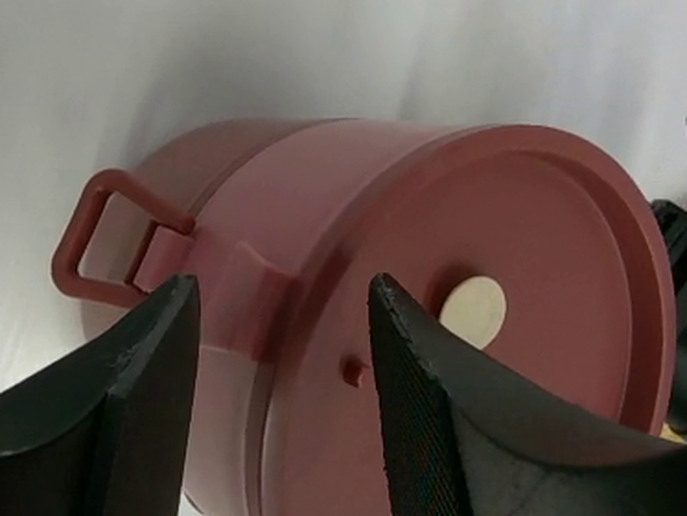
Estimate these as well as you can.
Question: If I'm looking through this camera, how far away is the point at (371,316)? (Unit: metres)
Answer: 0.149 metres

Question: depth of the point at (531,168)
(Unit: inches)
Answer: 7.1 inches

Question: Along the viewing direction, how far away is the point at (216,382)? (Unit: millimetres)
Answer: 167 millimetres

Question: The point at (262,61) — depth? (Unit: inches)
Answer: 12.4 inches

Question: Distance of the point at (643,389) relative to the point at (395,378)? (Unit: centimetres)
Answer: 13.7 centimetres

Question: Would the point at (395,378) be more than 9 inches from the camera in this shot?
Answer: nope

